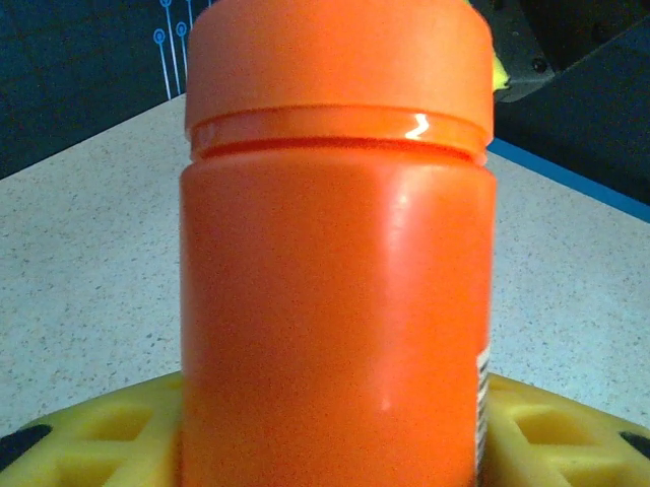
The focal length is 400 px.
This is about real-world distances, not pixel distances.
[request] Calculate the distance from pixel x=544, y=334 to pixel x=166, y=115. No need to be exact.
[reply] Approximately 52 centimetres.
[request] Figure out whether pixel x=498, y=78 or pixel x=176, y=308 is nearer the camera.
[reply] Pixel x=498, y=78.
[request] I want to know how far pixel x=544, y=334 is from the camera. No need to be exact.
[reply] It's 39 centimetres away.
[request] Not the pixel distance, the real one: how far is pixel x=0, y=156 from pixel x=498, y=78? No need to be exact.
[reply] About 47 centimetres apart.
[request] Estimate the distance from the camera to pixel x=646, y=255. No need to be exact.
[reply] Somewhere near 49 centimetres.
